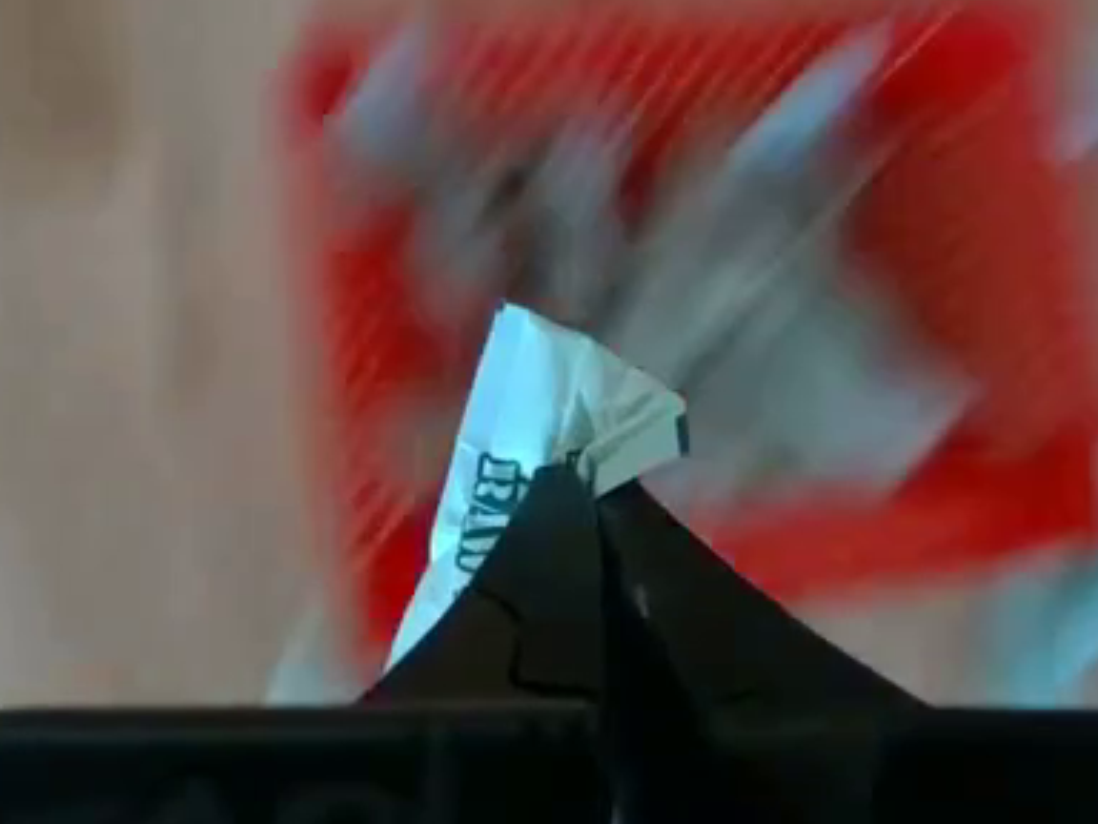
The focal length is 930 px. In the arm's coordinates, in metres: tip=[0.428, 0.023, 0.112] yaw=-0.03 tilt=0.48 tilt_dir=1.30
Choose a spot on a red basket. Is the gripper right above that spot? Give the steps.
Red basket: pixel (967, 221)
Spot straight below the gripper: (504, 499)
Offset right in the picture: about 0.101 m
Offset up in the picture: about 0.061 m
Picture right, in the arm's axes = (cos(yaw), sin(yaw)) = (cos(-0.03), sin(-0.03)) = (1.000, -0.030)
Picture up, in the arm's axes = (-sin(yaw), cos(yaw)) = (0.030, 1.000)
Move = offset right * picture right + offset up * picture up = 0.101 * (1.000, -0.030) + 0.061 * (0.030, 1.000) = (0.103, 0.058) m
Goal = tip + move = (0.428, 0.023) + (0.103, 0.058) = (0.531, 0.081) m
Distance to move = sqrt(0.103^2 + 0.058^2) = 0.118 m
Lined up (within 0.02 m)? 0.118 >= 0.02, so no
